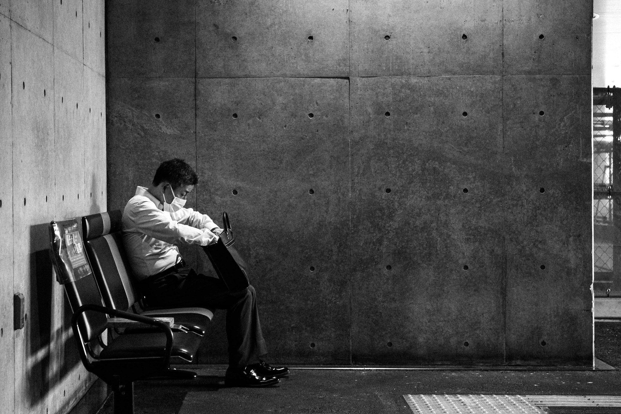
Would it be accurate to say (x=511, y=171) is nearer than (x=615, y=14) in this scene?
Yes

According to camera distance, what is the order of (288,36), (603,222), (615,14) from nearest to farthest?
(288,36) < (603,222) < (615,14)

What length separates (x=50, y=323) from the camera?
4.25 m

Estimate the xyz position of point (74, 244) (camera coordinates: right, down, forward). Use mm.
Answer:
(-1180, 191, 4137)

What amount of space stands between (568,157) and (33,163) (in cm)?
391

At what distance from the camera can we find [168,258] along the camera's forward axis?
5339 millimetres

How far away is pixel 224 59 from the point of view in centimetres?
604

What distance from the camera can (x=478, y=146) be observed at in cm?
619

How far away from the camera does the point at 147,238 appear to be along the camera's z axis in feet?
17.1

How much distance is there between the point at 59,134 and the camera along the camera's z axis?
4481 mm

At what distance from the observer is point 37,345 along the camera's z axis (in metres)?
4.04

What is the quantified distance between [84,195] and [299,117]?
1707 millimetres

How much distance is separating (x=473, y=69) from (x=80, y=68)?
111 inches

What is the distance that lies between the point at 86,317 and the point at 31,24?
1.44m

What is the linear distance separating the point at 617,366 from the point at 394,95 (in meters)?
2.54

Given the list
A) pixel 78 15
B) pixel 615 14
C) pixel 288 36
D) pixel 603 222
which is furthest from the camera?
pixel 615 14

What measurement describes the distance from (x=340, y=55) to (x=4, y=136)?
314 centimetres

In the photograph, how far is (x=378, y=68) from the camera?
20.1 feet

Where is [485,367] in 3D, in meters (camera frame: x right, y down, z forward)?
(1.24, 1.15, 6.16)

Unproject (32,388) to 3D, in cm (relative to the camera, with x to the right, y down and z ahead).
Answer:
(-133, 87, 395)

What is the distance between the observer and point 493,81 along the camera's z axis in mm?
6179

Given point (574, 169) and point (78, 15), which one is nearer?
point (78, 15)

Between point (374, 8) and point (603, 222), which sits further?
point (603, 222)
